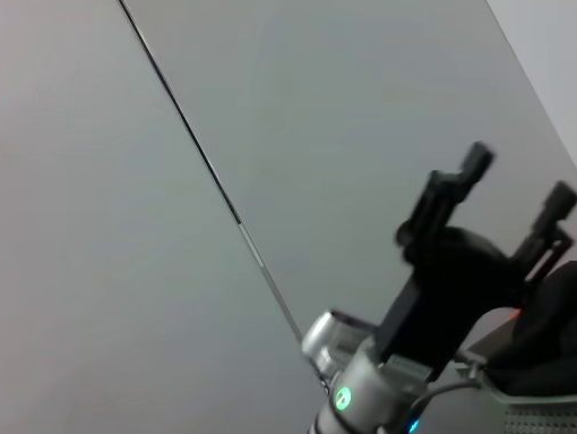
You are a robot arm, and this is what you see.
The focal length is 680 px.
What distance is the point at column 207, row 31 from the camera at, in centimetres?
83.6 centimeters

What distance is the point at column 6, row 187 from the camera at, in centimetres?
80.3 centimeters

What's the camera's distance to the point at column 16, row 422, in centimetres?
77.5 centimeters

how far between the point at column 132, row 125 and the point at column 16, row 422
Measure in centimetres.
35.7 centimeters

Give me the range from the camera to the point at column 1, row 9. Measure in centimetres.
82.5 centimeters

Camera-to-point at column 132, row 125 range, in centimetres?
81.8 centimeters

